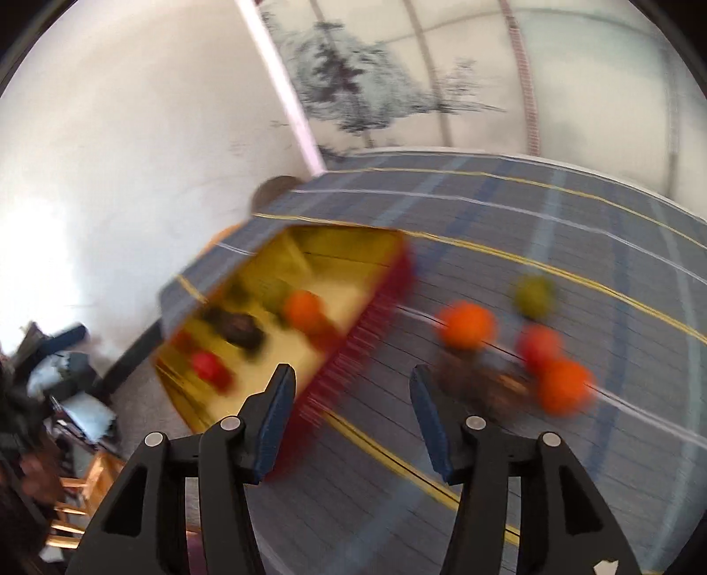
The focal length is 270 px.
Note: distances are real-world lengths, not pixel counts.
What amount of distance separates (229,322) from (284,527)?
198 millimetres

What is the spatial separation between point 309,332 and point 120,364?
1906mm

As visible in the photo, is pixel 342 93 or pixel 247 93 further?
pixel 247 93

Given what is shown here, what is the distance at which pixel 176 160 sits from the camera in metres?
1.188

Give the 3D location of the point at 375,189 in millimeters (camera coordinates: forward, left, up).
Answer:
(457, -44, 198)

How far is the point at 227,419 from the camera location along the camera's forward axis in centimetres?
7.2

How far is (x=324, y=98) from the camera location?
127.0cm

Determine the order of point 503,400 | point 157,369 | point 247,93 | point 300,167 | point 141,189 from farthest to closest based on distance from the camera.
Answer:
point 300,167
point 247,93
point 141,189
point 157,369
point 503,400

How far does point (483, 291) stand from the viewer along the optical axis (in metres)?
0.223

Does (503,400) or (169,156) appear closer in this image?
(503,400)

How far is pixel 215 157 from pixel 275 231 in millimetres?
1348

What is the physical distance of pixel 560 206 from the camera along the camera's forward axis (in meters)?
0.275

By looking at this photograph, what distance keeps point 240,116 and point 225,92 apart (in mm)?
207

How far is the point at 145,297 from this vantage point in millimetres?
1350

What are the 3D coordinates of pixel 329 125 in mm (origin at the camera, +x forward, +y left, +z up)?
(1430, 135, 1082)

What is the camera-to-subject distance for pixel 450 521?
0.109 metres

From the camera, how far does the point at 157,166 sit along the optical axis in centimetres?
112.0

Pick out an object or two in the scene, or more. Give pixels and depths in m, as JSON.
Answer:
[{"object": "tin", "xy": [354, 354], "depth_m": 0.193}, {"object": "loose fruits", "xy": [541, 349], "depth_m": 0.141}]
